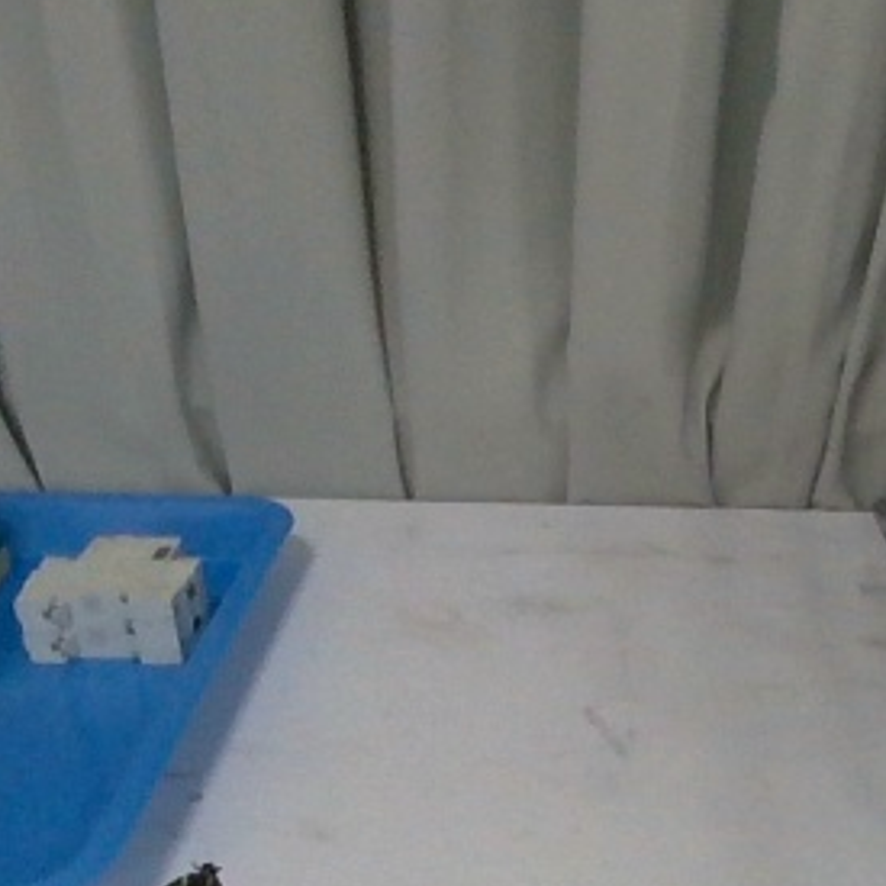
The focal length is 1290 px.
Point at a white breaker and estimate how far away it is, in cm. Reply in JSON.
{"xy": [124, 597], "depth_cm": 59.5}
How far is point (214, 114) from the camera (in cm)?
62.3
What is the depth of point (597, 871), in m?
0.49
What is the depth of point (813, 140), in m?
0.62
